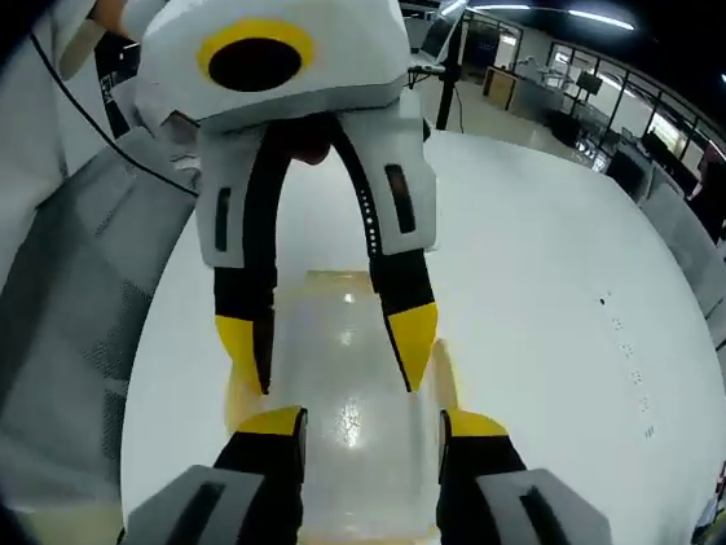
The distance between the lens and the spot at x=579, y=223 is 39.6 cm.
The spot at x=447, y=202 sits 38.2 cm from the camera.
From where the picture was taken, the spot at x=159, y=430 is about 16.1 cm away.
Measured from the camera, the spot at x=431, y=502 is 14.9 cm away.
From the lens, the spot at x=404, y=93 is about 8.8 cm away.
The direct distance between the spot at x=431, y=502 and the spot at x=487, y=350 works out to 15.0 cm.
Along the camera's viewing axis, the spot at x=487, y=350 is 23.7 cm out.
